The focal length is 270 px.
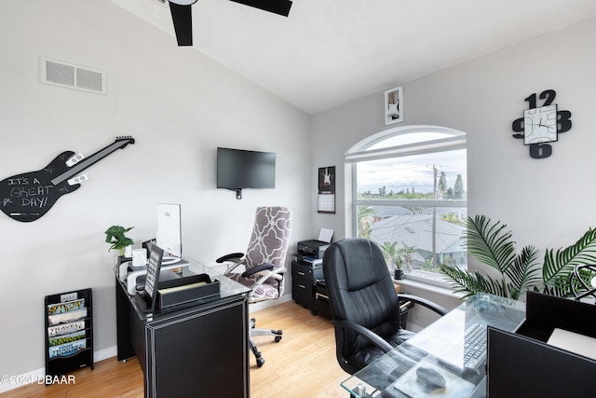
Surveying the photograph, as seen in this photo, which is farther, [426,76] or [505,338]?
[426,76]

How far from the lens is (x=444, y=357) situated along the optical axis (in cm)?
122

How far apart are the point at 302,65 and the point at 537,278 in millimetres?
2740

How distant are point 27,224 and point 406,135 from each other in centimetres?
348

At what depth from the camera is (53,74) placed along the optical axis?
221 centimetres

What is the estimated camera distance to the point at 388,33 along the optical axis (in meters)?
2.17

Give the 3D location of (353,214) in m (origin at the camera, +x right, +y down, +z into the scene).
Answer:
(0.71, 0.20, 3.48)

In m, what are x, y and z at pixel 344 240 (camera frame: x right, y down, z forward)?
(0.29, 0.27, 1.74)

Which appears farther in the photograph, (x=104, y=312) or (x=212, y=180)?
(x=212, y=180)

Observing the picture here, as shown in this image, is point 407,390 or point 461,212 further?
point 461,212

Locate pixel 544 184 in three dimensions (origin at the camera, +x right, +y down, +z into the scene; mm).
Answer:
(1781, -108, 1965)

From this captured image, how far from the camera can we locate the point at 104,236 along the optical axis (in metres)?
2.43

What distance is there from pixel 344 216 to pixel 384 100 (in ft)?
4.68

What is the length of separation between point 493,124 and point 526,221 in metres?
0.80

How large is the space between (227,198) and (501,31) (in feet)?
9.36

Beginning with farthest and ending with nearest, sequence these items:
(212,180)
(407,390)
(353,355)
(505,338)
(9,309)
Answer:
(212,180)
(9,309)
(353,355)
(407,390)
(505,338)

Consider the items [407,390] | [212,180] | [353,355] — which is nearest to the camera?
[407,390]

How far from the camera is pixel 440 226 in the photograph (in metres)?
2.67

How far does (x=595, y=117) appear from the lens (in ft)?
5.80

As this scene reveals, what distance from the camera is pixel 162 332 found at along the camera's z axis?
1.38 m

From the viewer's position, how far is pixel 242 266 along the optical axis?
3.10 metres

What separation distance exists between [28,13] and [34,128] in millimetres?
895

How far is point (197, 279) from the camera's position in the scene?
5.49 ft
